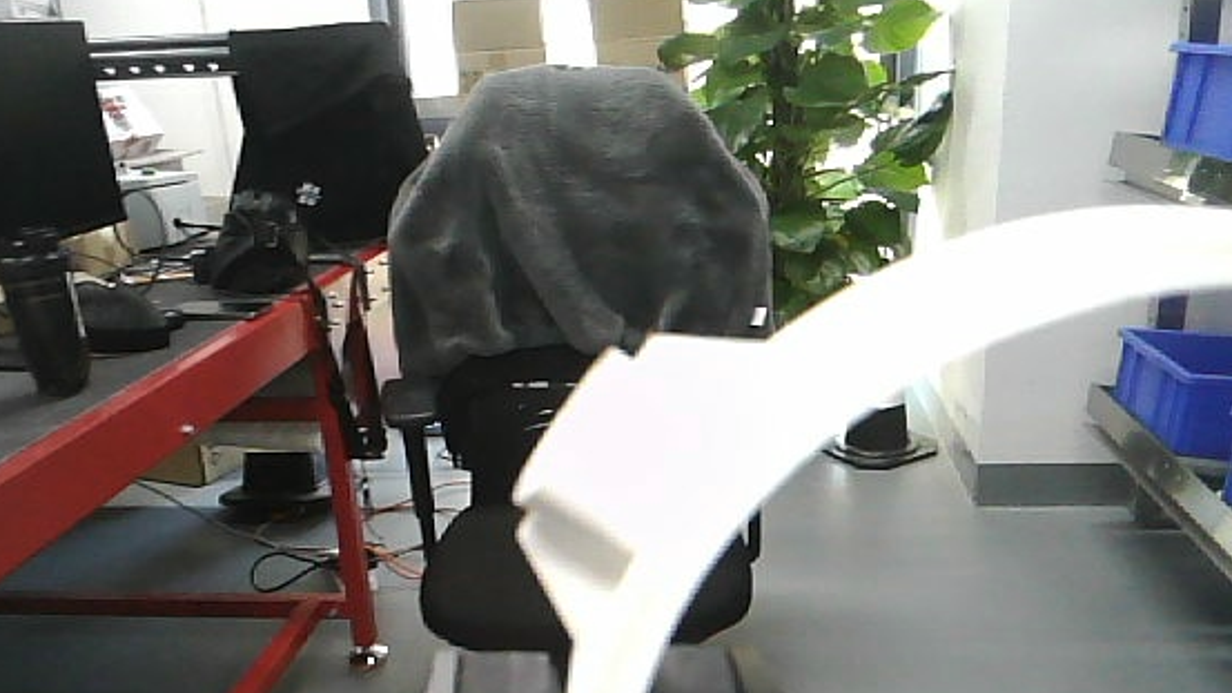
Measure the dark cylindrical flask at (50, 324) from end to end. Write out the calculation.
Real size ≈ 20.7 cm
Opposite edges: (21, 231), (73, 393)
Size in the image = sqrt((73 - 21)^2 + (393 - 231)^2) = 170 px
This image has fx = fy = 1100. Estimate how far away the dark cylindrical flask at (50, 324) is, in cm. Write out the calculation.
Distance from the camera = focal length * real size / size in the image = 1100 * 20.7 / 170 = 133.9 cm
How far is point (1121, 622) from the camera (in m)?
2.098
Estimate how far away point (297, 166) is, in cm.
214.6
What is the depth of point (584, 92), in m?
1.809
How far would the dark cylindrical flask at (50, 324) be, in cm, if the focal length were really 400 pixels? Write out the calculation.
Distance from the camera = focal length * real size / size in the image = 400 * 20.7 / 170 = 48.7 cm
